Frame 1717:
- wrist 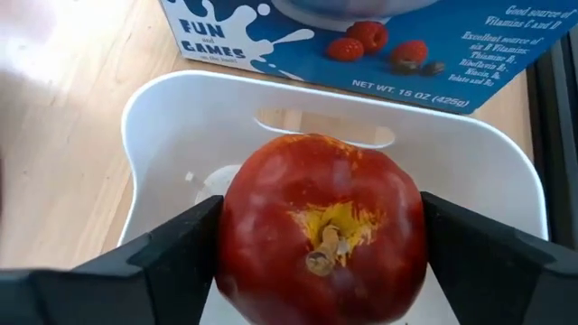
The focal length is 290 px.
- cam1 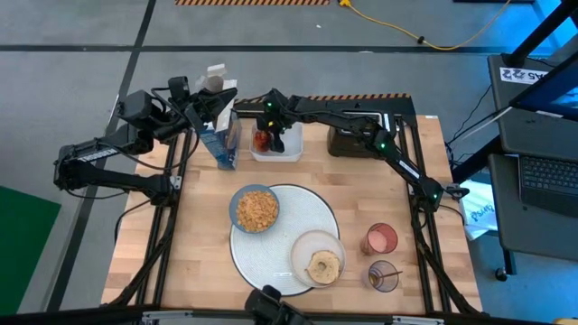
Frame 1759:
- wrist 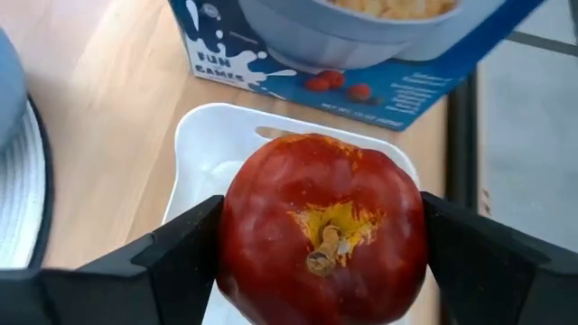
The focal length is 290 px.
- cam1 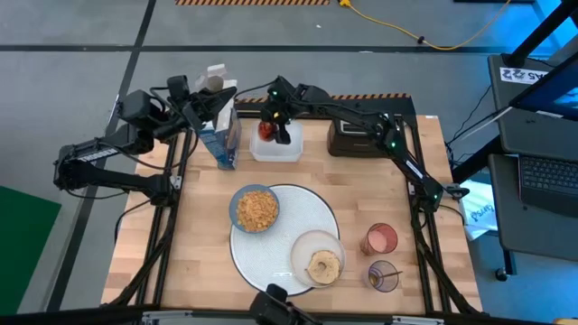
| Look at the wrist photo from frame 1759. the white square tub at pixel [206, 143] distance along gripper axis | 9 centimeters |
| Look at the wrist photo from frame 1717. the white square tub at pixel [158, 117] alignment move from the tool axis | Left: 6 centimeters and up: 3 centimeters |
